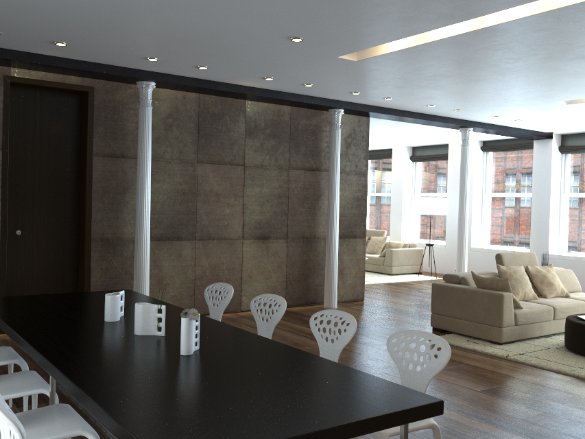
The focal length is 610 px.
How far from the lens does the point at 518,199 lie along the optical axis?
12836mm

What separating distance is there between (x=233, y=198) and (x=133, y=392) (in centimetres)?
586

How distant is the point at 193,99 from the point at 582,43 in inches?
176

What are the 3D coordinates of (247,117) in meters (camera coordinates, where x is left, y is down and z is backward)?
(0.62, -1.39, -8.28)

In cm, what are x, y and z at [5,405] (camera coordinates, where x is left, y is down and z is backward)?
(95, 61, -198)

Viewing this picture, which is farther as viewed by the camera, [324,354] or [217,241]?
[217,241]

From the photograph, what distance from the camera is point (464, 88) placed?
300 inches

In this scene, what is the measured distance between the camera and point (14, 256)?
22.2 feet

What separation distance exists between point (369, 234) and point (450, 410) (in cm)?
1031

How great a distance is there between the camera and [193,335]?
3.04 m

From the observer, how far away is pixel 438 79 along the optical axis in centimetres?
712

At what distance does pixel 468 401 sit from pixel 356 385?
2543 mm

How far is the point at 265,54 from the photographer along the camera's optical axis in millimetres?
6097

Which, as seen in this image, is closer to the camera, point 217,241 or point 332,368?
point 332,368

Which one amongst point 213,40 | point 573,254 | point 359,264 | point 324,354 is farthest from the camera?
point 573,254

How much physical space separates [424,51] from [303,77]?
68.2 inches

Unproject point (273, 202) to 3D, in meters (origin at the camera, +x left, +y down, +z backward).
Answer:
(0.26, -0.25, -8.59)

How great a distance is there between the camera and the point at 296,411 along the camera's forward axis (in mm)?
2258

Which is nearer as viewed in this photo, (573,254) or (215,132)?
(215,132)

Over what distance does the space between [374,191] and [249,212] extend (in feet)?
27.8

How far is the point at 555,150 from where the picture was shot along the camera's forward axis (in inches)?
470

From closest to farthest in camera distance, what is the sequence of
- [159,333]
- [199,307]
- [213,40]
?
1. [159,333]
2. [213,40]
3. [199,307]

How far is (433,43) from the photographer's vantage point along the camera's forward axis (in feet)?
18.3
